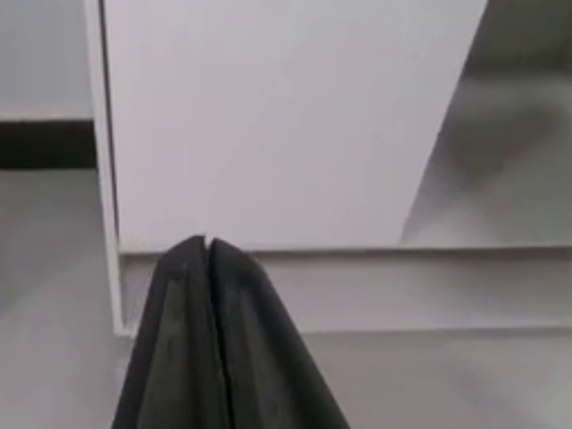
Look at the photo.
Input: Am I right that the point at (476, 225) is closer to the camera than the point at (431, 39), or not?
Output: No.
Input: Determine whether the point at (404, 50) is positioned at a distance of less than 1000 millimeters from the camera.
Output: Yes.
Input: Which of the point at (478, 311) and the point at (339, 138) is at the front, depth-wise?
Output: The point at (339, 138).
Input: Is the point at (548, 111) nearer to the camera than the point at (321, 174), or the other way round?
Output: The point at (321, 174).
